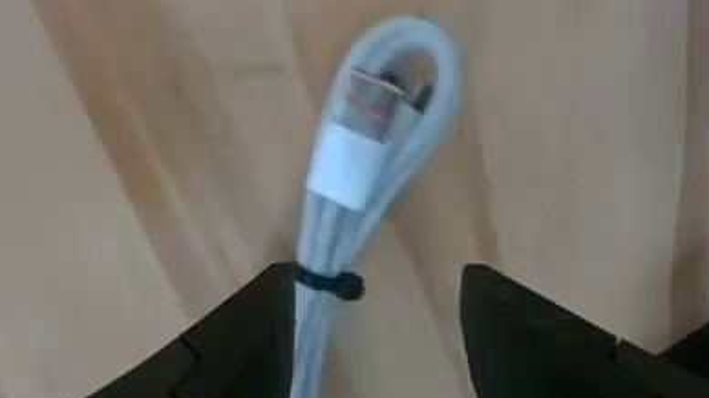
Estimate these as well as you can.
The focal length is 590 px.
At what distance from the camera does the spot at pixel (472, 230) appear in meters? Use a full sentence.
As far as I can tell, the spot at pixel (472, 230) is 0.204 m from the camera.
Find the distance between the spot at pixel (488, 221) and the camera. (in meters) Use a full sentence.
Relative to the camera, the spot at pixel (488, 221) sits at a depth of 0.206 m.
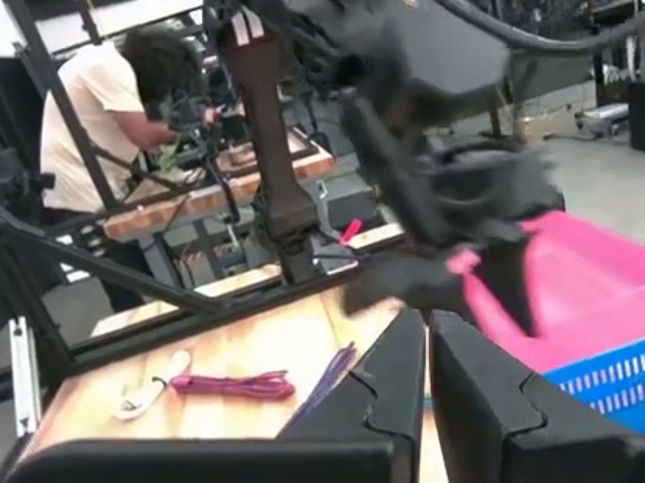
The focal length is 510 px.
At what distance from the camera does the spot at pixel (417, 184) appear in meters? Use a full sentence.
As far as I can tell, the spot at pixel (417, 184) is 0.301 m from the camera.
Find the distance between the spot at pixel (449, 426) and the camera. (in meters) Use a full sentence.
Relative to the camera, the spot at pixel (449, 426) sits at a depth of 0.085 m.
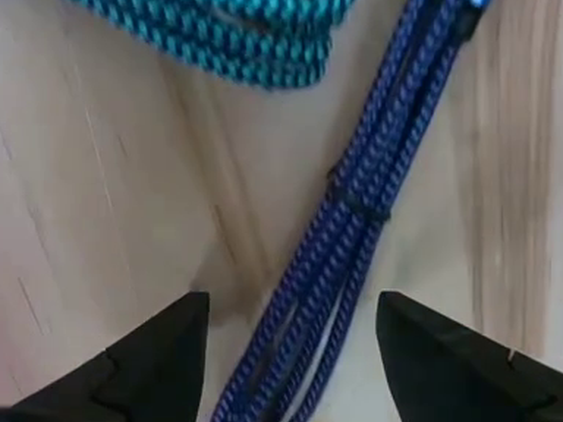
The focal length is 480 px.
At what distance from the camera does the spot at pixel (43, 390) appear in meters? Use a full sentence.
As far as I can tell, the spot at pixel (43, 390) is 0.059 m from the camera.
Find the distance between the spot at pixel (315, 261) and the camera. (in meters) Use a full sentence.
Relative to the camera, the spot at pixel (315, 261) sits at a depth of 0.114 m.
